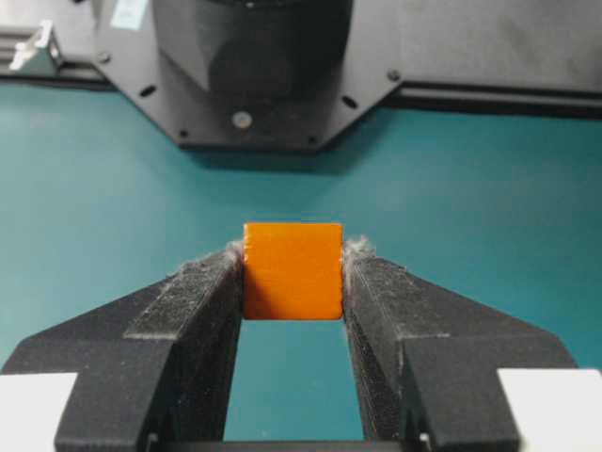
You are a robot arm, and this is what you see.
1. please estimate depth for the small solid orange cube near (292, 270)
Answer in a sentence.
The photo places the small solid orange cube near (292, 270) at a depth of 156 millimeters.
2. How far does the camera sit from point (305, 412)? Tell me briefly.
The camera sees point (305, 412) at a depth of 293 millimeters.
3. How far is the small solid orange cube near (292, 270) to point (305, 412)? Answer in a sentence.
The small solid orange cube near (292, 270) and point (305, 412) sit about 157 millimeters from each other.
